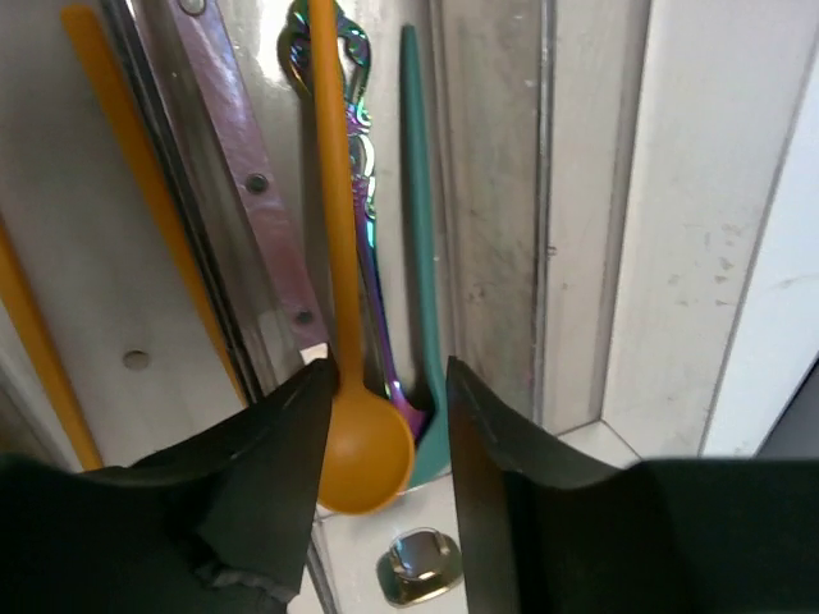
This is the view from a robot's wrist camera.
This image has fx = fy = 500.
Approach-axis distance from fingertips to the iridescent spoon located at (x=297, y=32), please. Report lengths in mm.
The approach-axis offset between the TCP and the iridescent spoon located at (x=297, y=32) is 65 mm.

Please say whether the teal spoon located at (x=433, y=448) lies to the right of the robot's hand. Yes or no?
Yes

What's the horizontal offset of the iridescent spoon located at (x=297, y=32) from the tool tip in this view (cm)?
The sideways correction needed to align the end effector with the iridescent spoon located at (x=297, y=32) is 2.5 cm to the left.

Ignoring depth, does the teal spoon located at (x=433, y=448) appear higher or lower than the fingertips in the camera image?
The teal spoon located at (x=433, y=448) is lower in the camera image.

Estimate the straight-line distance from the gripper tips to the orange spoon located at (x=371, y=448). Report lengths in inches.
The orange spoon located at (x=371, y=448) is located 1.7 in from the end effector's fingertips.

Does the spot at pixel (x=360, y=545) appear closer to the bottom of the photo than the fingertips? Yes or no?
Yes.

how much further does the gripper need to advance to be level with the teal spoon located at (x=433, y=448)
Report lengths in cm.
The axial distance from the jaws to the teal spoon located at (x=433, y=448) is 0.5 cm.

